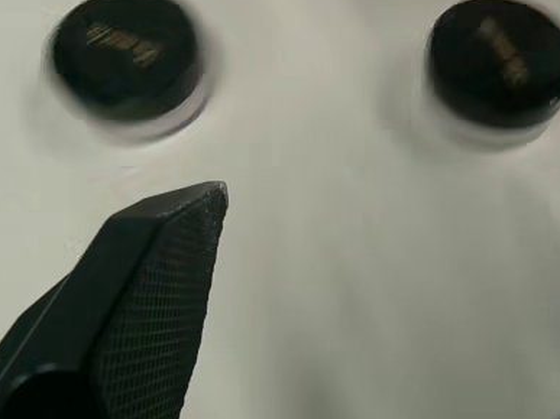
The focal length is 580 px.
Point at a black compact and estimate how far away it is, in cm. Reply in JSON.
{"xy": [501, 62], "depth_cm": 18.1}
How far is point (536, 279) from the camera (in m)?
0.168
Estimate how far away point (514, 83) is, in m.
0.179
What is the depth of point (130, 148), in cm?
18.9
